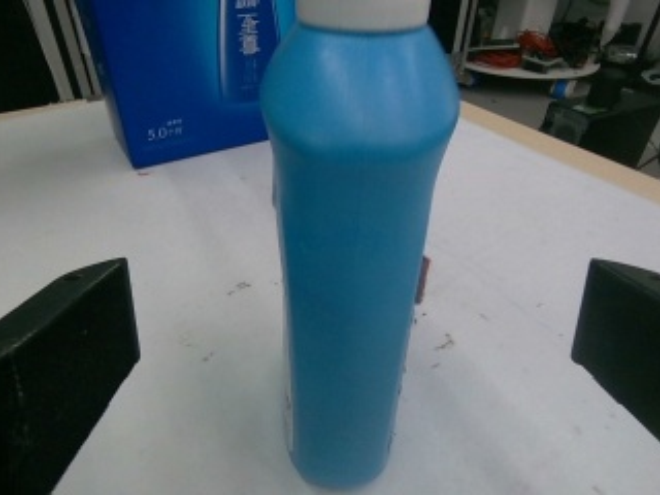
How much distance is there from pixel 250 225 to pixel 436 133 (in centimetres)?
25.6

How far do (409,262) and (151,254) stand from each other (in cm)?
23.9

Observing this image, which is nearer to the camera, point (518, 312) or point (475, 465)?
point (475, 465)

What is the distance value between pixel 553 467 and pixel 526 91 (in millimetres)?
2814

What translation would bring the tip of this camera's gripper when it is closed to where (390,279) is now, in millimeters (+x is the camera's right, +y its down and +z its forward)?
(12, 2, 8)

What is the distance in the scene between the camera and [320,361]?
13.9 cm

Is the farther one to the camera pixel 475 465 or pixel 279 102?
pixel 475 465

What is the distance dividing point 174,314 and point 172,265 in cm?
4.9

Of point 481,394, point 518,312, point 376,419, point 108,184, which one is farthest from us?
point 108,184

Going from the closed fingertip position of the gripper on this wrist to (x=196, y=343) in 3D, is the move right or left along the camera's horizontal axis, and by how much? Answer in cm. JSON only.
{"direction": "left", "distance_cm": 7.9}

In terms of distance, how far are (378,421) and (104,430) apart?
0.13m

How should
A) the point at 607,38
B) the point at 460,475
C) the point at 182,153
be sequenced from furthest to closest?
the point at 607,38 → the point at 182,153 → the point at 460,475

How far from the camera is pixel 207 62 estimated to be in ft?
1.29

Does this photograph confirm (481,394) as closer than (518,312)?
Yes

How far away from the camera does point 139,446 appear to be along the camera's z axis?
0.20 metres

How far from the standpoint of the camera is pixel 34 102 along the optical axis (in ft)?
5.17

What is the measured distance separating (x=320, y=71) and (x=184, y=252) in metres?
0.24

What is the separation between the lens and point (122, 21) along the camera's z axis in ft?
1.12

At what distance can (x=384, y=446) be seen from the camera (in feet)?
0.58

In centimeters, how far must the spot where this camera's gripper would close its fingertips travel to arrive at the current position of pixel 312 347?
3.6

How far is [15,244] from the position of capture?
316 millimetres

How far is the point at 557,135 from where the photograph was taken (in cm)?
149.5

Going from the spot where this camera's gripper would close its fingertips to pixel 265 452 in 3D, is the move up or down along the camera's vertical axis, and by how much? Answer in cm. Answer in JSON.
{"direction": "down", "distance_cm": 8.6}

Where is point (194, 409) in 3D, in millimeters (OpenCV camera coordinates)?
(-66, 79, 216)

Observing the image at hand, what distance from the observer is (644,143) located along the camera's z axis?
160.0 centimetres

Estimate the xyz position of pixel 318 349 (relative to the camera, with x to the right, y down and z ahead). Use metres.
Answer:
(-0.004, 0.031, 0.136)

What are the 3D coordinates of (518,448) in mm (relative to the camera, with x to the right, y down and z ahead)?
(86, 92, 207)
